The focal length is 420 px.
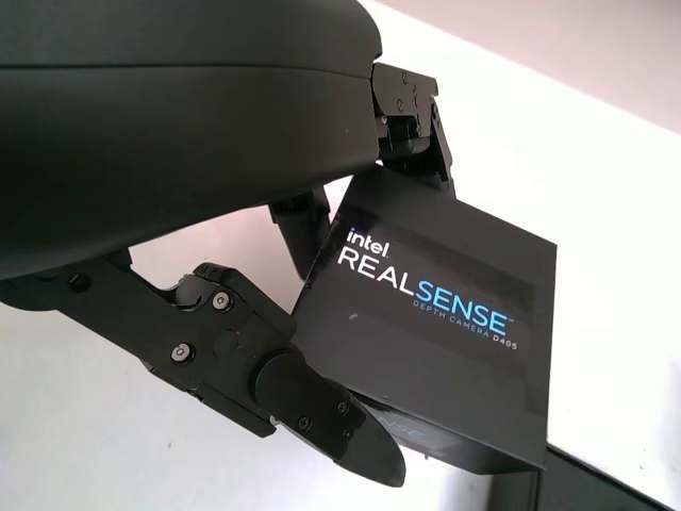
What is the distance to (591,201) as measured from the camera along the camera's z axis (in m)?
0.290

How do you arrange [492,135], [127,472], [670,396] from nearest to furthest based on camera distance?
1. [127,472]
2. [670,396]
3. [492,135]

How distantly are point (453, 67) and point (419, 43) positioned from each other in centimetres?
3.8

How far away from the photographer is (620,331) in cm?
23.8

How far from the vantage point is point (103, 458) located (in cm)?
16.5

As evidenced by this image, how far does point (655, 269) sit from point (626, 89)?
17.2cm

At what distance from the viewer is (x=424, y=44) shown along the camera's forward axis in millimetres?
354

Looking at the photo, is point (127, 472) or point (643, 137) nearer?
point (127, 472)

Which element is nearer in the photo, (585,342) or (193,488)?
(193,488)

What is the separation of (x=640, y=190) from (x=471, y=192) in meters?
0.139

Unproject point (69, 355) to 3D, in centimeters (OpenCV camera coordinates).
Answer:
(-11.8, 4.5, 18.1)

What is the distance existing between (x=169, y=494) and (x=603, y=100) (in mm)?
419

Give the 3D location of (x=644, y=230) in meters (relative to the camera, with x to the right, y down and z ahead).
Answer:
(0.210, -0.015, 0.285)

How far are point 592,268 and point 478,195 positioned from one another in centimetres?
8.3

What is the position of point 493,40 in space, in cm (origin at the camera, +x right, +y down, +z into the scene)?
(13.6, -18.5, 36.4)

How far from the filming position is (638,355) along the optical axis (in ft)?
0.760

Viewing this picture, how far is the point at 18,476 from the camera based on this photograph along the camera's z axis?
0.520ft

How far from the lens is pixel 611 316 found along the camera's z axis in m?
0.242

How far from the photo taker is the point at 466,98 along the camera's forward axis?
12.82 inches

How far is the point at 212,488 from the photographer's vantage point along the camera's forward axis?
0.167 m

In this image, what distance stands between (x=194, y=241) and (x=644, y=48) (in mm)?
380

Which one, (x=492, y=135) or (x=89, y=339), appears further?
(x=492, y=135)

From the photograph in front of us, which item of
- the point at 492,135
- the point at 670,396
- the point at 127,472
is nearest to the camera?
the point at 127,472
